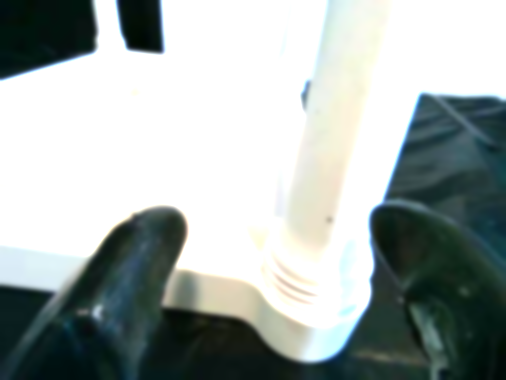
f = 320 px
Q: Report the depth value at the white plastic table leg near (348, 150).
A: About 107 millimeters
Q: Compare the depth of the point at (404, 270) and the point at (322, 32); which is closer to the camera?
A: The point at (404, 270)
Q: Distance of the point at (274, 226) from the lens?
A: About 155 millimeters
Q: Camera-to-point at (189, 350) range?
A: About 159 millimeters
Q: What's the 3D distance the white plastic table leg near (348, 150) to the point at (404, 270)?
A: About 42 millimeters
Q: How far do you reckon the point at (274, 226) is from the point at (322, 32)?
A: About 88 millimeters
